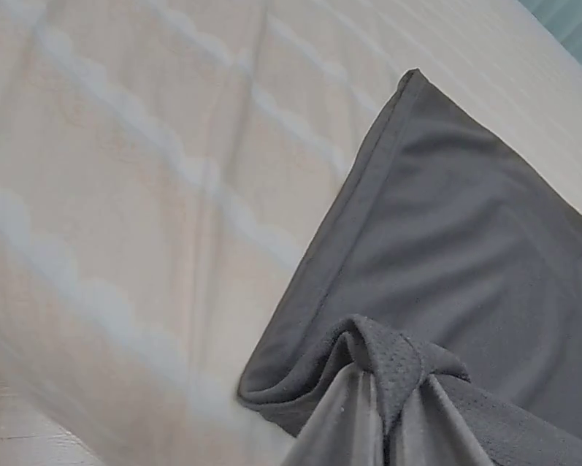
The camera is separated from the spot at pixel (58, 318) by 14.7cm.
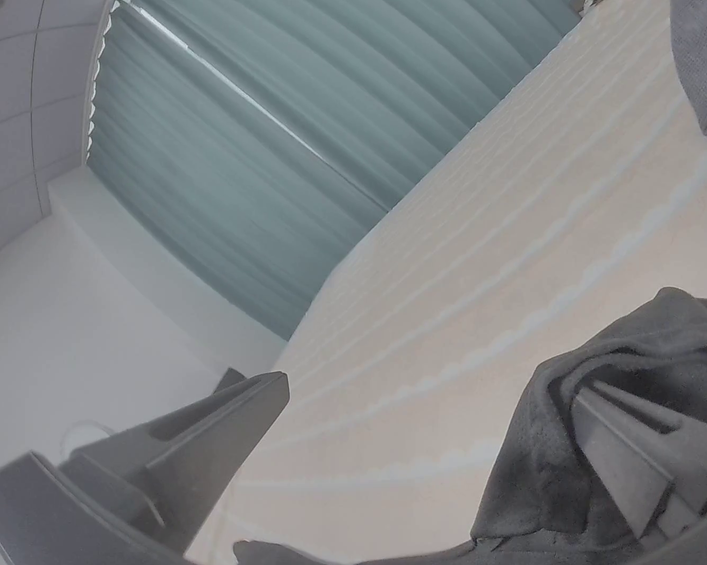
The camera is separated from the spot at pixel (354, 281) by 80.0cm.
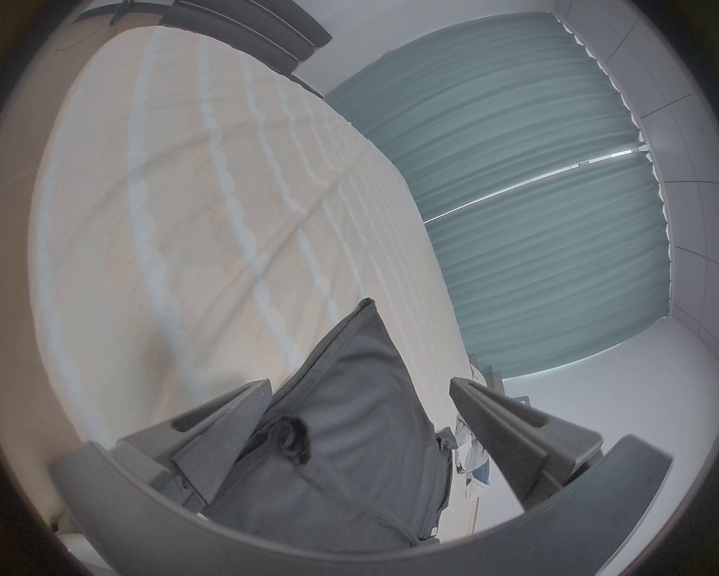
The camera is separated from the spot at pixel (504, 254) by 132.7cm.
